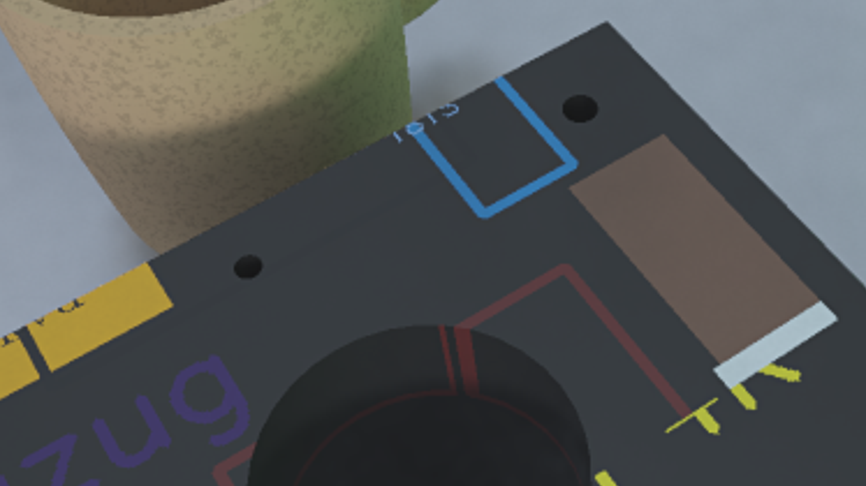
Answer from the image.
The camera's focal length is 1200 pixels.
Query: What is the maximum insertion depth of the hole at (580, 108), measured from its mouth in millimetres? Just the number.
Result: 5
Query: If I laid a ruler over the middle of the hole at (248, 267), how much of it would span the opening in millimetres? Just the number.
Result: 4
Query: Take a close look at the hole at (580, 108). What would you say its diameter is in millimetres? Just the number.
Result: 6
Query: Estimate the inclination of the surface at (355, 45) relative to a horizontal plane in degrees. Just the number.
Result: 89
